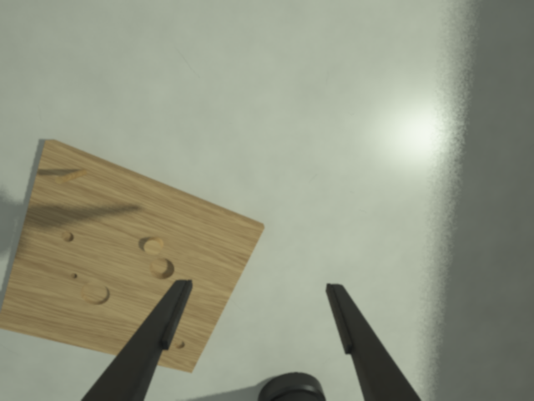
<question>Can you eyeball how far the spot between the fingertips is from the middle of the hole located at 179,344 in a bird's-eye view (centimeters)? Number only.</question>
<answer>18</answer>
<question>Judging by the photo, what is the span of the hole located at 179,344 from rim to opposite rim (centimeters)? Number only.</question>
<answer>1</answer>
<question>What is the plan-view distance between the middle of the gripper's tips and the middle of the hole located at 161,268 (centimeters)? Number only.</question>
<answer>11</answer>
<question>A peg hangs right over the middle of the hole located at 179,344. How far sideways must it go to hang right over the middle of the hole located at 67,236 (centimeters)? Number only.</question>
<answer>16</answer>
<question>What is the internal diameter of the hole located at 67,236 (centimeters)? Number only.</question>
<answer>1</answer>
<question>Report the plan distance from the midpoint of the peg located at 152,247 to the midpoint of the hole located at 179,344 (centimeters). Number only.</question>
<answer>12</answer>
